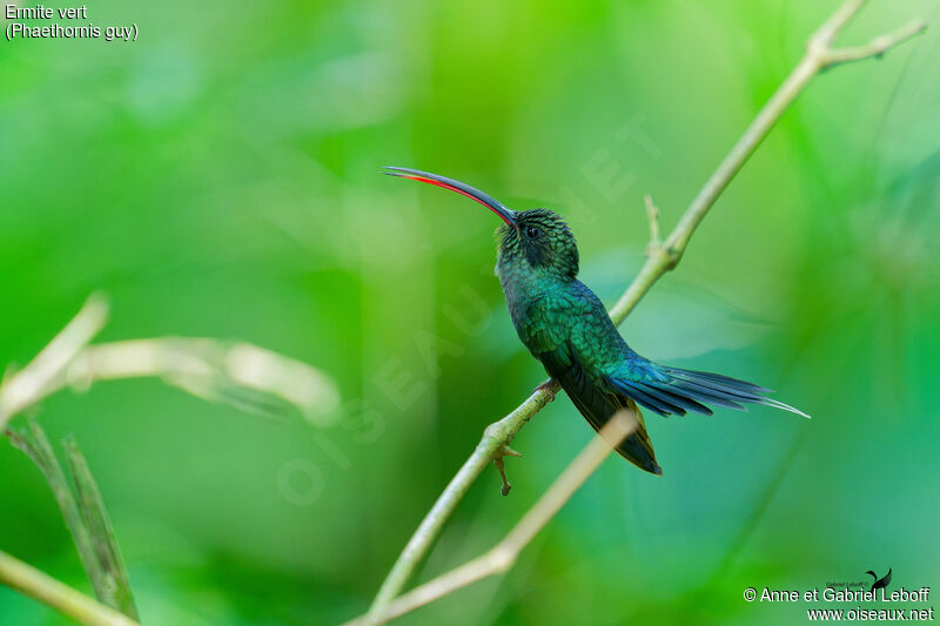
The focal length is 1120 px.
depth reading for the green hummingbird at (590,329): 32 centimeters
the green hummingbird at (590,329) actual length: 14 centimeters
